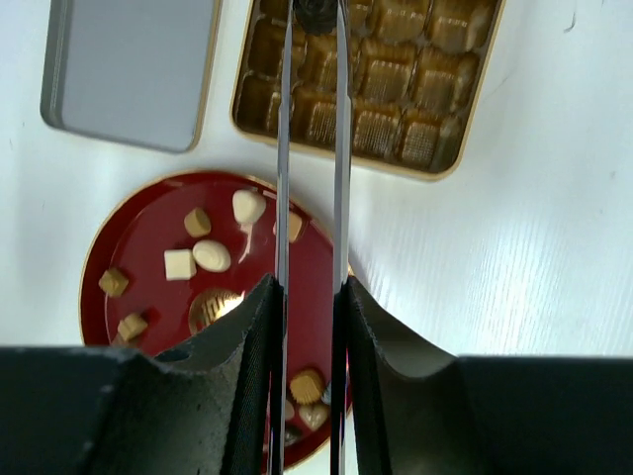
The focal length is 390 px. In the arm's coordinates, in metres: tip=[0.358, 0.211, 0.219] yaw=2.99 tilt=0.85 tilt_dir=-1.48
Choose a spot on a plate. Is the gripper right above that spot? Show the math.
Plate: at (145, 225)
Going straight down, the gripper lands at: (373, 244)
Gap right in the picture ≈ -0.231 m
Gap up in the picture ≈ 0.013 m
Picture right, in the arm's axes = (cos(yaw), sin(yaw)) = (cos(2.99), sin(2.99)) = (-0.989, 0.151)
Picture up, in the arm's axes = (-sin(yaw), cos(yaw)) = (-0.151, -0.989)
Move = gap right * picture right + gap up * picture up = -0.231 * (-0.989, 0.151) + 0.013 * (-0.151, -0.989) = (0.226, -0.048) m
New position = tip + move = (0.358, 0.211) + (0.226, -0.048) = (0.584, 0.163) m
Distance to move = sqrt(0.226^2 + (-0.048)^2) = 0.231 m
Lined up (within 0.02 m)? 0.231 >= 0.02, so no
